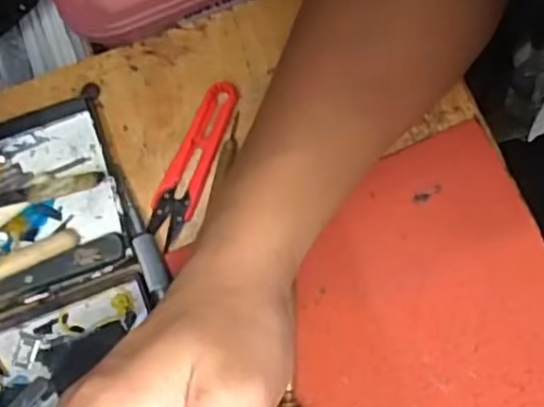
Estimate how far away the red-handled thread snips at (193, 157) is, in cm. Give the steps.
Edge pixels: (231, 83), (155, 244)
True size: about 10.2 cm
Apparent size = sqrt((231 - 155)^2 + (244 - 83)^2) = 178 px
Focal length: about 680 px
Distance = focal length * true size / apparent size = 680 * 10.2 / 178 = 39.0 cm
